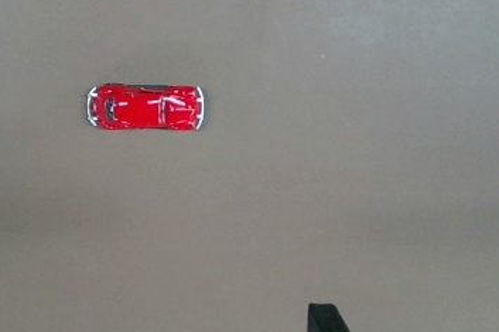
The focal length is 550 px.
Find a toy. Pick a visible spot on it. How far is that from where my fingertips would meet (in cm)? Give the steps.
Where the fingertips would meet: pixel (149, 316), depth ~ 16.4 cm
Toy: pixel (144, 108), depth ~ 54.0 cm
Forward = object depth - fingertip depth = 54.0 - 16.4 = 37.6 cm
Right of the fingertips ~ -2.8 cm
Down from the fingertips ~ -6.3 cm
Total distance = sqrt(forward**2 + right**2 + down**2) = sqrt(37.6**2 + (-2.8)**2 + (-6.3)**2) = 38.2 cm
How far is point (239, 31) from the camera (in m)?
0.56
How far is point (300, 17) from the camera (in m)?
0.56
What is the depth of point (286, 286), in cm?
60.2
